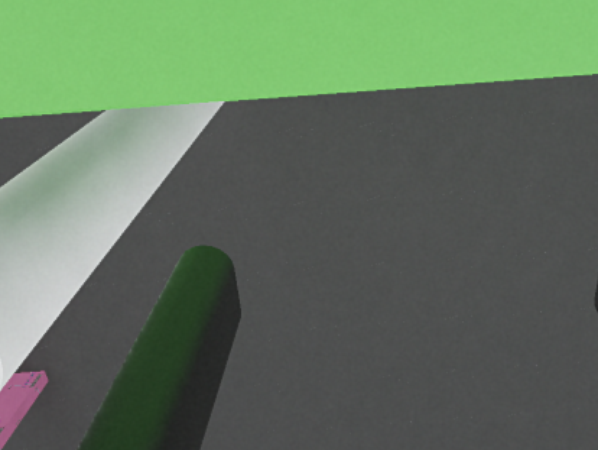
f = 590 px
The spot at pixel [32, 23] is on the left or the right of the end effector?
Left.
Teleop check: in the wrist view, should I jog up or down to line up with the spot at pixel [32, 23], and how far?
Up by 3.2cm.
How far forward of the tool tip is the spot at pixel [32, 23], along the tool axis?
About 16.9cm.
